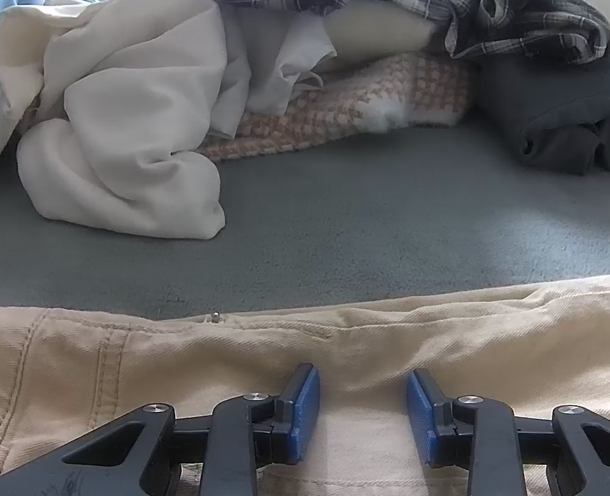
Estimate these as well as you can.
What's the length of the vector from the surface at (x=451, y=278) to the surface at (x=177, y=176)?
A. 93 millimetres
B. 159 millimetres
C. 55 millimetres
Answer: B.
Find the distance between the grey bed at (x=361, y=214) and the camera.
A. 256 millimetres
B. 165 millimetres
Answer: A.
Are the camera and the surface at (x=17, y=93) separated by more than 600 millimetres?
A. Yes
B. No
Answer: B.
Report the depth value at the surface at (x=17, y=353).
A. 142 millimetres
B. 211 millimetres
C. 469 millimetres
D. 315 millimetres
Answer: A.
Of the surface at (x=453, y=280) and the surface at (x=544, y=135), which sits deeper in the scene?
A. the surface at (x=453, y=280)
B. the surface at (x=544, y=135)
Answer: B.
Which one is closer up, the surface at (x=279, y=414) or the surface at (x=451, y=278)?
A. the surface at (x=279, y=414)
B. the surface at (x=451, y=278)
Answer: A.
